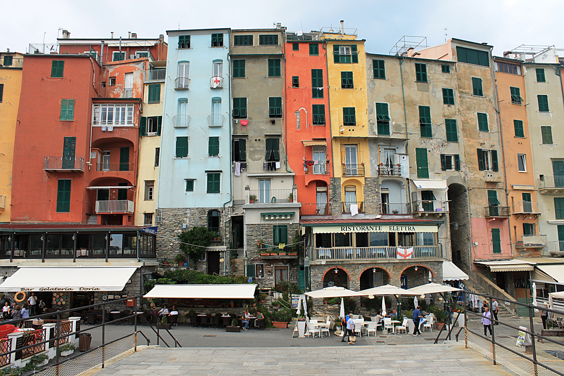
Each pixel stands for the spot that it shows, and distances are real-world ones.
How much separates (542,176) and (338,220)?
22303 millimetres

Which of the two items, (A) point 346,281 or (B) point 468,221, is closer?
(A) point 346,281

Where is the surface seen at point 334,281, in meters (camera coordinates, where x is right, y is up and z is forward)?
(4.00, -7.07, 30.69)

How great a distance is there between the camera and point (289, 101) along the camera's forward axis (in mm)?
37062

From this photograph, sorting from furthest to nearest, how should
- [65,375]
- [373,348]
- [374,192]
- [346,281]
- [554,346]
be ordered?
[374,192]
[346,281]
[554,346]
[373,348]
[65,375]

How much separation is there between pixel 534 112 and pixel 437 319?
26541 millimetres

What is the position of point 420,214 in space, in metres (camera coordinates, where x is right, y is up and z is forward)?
(12.08, -2.36, 35.38)

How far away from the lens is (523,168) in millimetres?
39594

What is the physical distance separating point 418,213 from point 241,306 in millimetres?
18039

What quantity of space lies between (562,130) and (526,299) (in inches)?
692

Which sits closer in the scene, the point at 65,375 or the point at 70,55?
the point at 65,375

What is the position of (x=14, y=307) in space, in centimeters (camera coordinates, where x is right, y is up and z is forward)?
(-1653, -740, 2495)

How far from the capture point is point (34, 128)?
1359 inches

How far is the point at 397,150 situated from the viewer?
3697 cm

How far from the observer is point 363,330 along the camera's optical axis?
22938 mm

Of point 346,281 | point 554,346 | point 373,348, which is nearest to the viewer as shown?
point 373,348

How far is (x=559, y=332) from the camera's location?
1897 cm

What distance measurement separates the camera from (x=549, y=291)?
34.1 metres

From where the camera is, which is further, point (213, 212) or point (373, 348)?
point (213, 212)

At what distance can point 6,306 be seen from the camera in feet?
80.8

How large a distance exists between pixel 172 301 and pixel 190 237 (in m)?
7.03

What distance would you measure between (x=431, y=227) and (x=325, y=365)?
68.3 ft

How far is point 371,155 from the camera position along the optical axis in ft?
120
